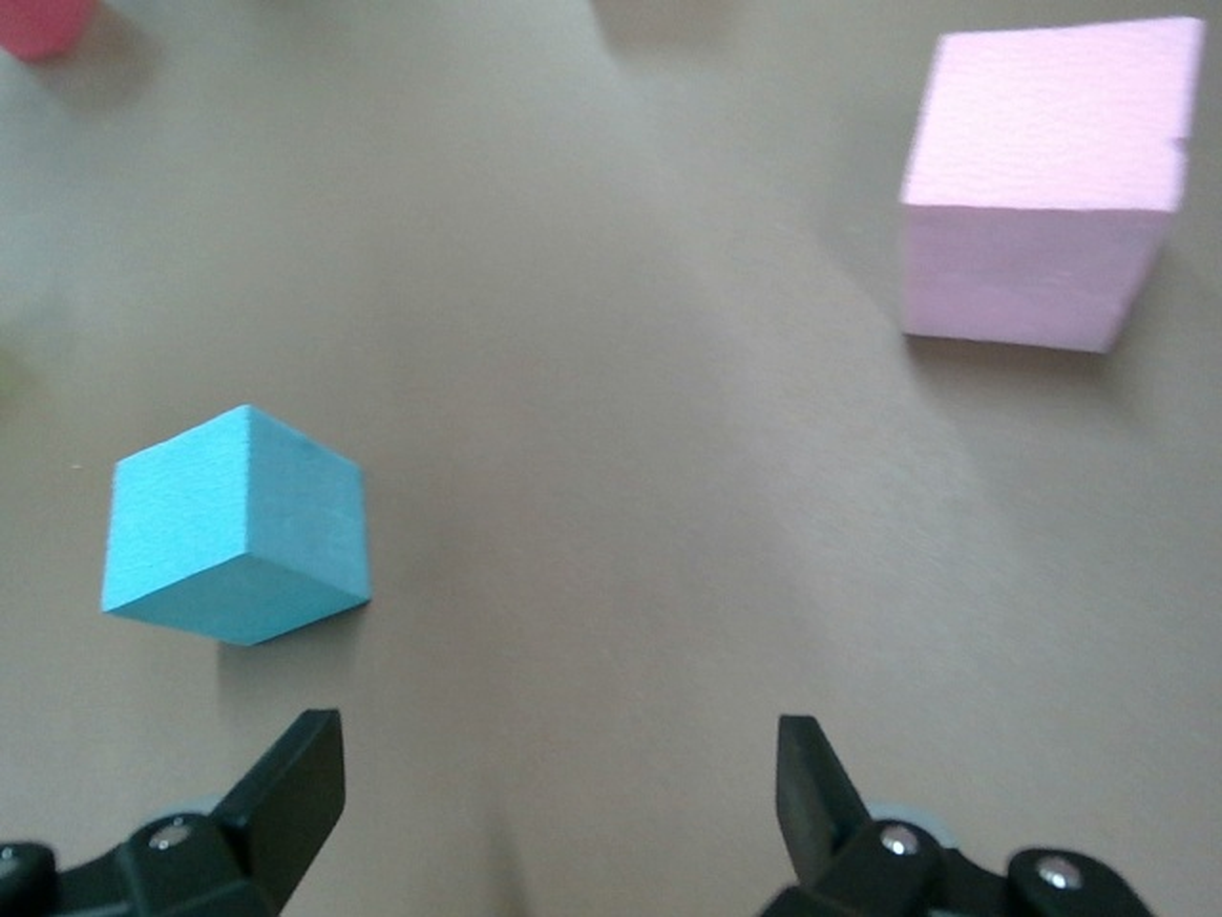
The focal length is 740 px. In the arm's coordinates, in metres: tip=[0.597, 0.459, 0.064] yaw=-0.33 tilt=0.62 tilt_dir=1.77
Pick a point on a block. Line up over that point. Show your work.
Block: at (1041, 191)
Spot straight below the gripper: (661, 743)
Error right in the image ≈ 0.125 m
Error up in the image ≈ 0.124 m
Image right, in the arm's axes = (cos(yaw), sin(yaw)) = (cos(-0.33), sin(-0.33)) = (0.946, -0.324)
Image up, in the arm's axes = (-sin(yaw), cos(yaw)) = (0.324, 0.946)
Move = error right · image right + error up · image up = 0.125 · (0.946, -0.324) + 0.124 · (0.324, 0.946) = (0.158, 0.077) m
Goal = tip + move = (0.597, 0.459) + (0.158, 0.077) = (0.755, 0.536) m
Length of the move = √(0.158² + 0.077²) = 0.176 m
Already lined up (within 0.02 m)? 0.176 ≥ 0.02, so no
